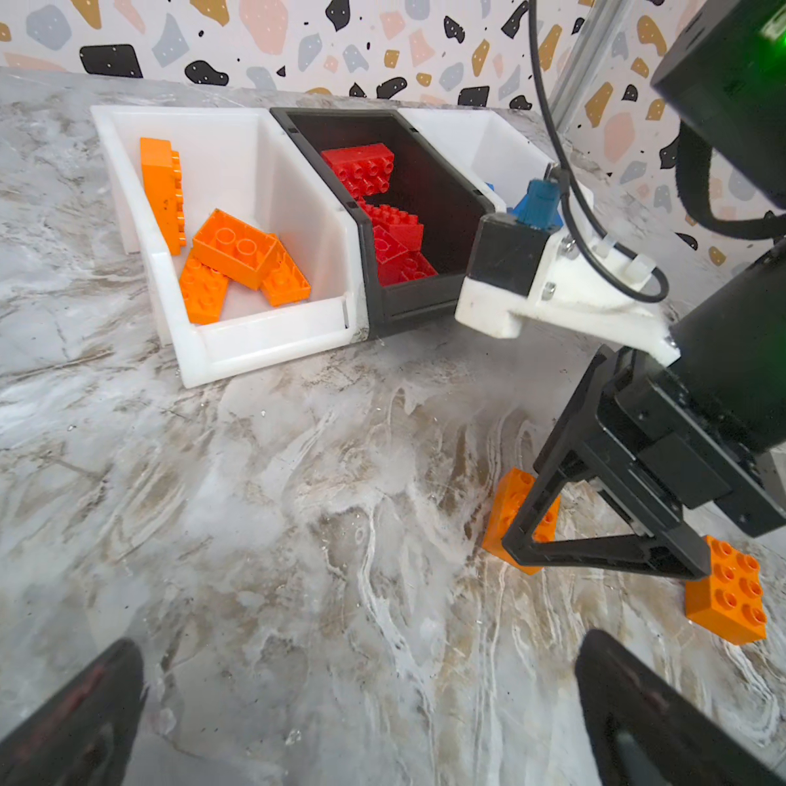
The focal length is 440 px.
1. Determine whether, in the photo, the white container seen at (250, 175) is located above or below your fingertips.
above
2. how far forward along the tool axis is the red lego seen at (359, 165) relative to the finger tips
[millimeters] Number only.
351
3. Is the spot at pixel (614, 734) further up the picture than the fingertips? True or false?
false
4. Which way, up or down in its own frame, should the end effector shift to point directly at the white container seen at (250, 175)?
up
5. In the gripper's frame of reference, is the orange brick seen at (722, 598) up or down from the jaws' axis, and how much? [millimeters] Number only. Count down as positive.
109
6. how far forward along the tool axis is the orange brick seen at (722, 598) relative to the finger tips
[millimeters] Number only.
114
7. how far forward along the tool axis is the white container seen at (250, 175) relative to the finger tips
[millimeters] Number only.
335
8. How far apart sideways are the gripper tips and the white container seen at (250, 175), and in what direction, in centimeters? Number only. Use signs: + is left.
8.1
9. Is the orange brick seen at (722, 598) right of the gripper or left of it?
right
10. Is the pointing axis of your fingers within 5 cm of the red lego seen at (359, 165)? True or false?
false
